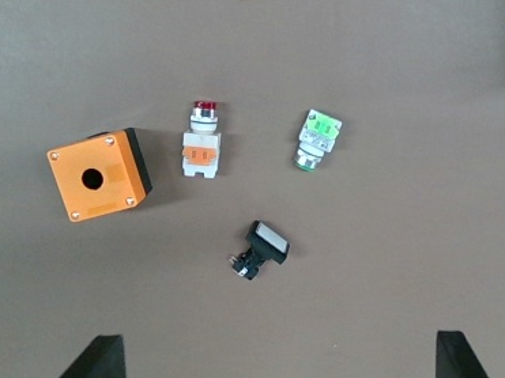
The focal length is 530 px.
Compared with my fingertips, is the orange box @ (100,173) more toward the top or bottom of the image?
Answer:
top
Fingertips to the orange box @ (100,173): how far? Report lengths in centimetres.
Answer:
43 centimetres
